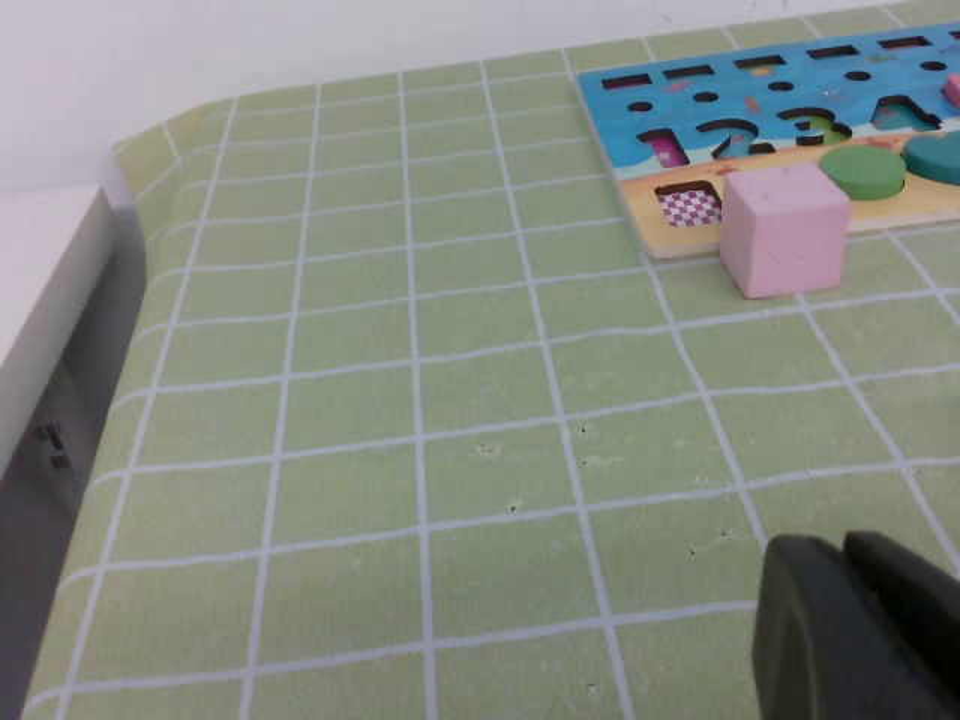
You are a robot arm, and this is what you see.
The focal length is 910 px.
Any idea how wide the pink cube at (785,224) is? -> Around 4.7 centimeters, I'd say.
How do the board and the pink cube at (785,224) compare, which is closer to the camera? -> The pink cube is closer.
